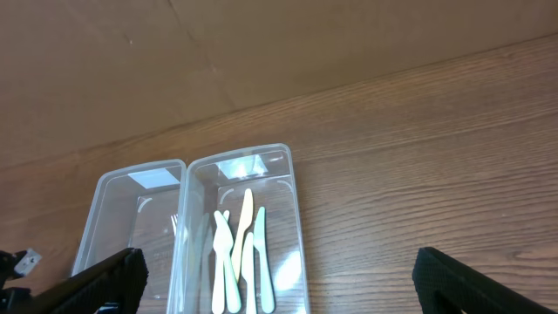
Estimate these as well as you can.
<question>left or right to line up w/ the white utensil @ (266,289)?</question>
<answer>left</answer>
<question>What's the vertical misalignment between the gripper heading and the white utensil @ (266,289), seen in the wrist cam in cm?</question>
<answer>31.0 down</answer>
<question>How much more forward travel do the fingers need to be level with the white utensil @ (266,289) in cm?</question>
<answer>25.0</answer>
